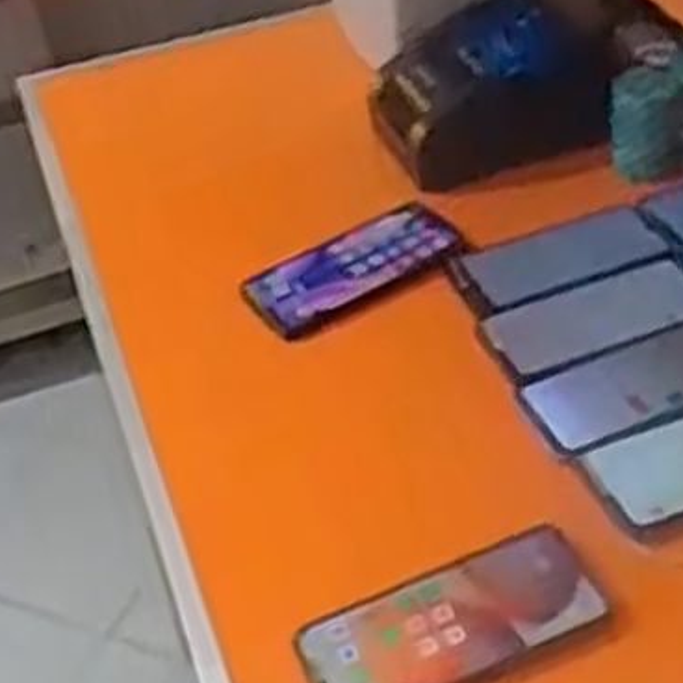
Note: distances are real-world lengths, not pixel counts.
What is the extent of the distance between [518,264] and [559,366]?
12.0 cm

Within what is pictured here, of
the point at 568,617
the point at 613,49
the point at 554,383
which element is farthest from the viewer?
the point at 613,49

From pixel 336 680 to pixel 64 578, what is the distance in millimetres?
1394

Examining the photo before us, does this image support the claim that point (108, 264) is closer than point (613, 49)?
No

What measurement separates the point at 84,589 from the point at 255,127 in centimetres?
89.4

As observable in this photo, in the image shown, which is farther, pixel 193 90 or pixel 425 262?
pixel 193 90

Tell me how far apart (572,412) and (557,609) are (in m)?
0.16

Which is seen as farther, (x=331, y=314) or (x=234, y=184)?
(x=234, y=184)

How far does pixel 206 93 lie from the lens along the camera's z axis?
139.5 centimetres

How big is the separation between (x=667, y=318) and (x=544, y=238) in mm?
133

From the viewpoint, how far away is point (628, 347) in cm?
93.4

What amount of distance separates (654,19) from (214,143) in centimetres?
48.2

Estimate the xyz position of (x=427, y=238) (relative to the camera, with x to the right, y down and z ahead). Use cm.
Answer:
(6.6, -7.9, 103.3)

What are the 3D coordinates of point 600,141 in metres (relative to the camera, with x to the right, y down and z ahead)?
(0.215, -0.165, 1.105)

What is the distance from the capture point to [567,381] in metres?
0.92

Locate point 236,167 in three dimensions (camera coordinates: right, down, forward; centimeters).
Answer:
(-11.4, -18.9, 146.2)

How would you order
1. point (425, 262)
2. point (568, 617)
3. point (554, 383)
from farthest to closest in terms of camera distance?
point (425, 262), point (554, 383), point (568, 617)

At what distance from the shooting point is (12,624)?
2.06m

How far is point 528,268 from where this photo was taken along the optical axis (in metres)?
1.01

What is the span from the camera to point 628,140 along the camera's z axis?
3.561ft

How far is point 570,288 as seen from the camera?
0.99m

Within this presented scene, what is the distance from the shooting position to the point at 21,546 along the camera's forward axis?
2.10 metres

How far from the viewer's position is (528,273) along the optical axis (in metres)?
1.00
